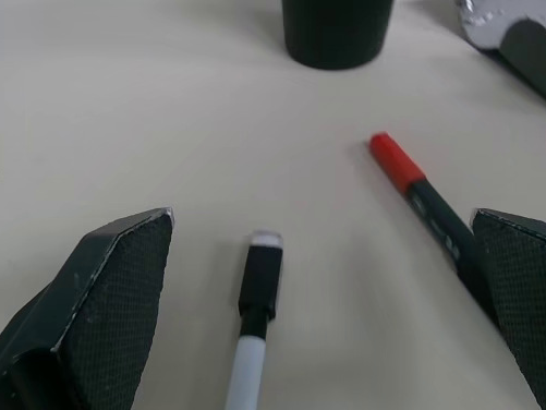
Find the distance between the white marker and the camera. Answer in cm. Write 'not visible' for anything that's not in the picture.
13.1 cm
